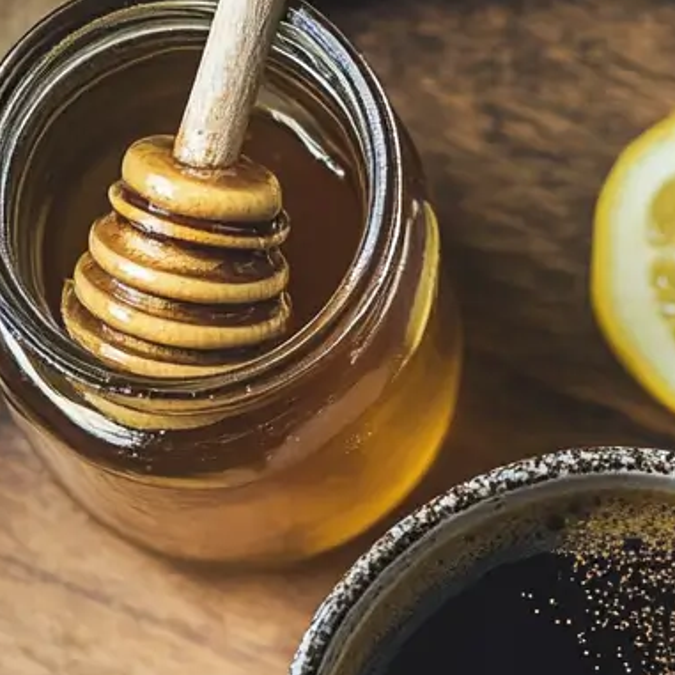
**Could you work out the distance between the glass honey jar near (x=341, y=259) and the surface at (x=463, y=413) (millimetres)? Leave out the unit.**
33

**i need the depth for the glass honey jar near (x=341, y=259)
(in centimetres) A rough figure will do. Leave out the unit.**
41

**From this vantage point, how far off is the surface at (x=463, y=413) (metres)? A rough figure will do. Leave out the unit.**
0.43

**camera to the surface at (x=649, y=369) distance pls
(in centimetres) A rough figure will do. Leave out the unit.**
43

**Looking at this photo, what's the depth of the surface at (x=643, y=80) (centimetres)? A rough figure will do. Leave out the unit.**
44

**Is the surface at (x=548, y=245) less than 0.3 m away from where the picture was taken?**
nope

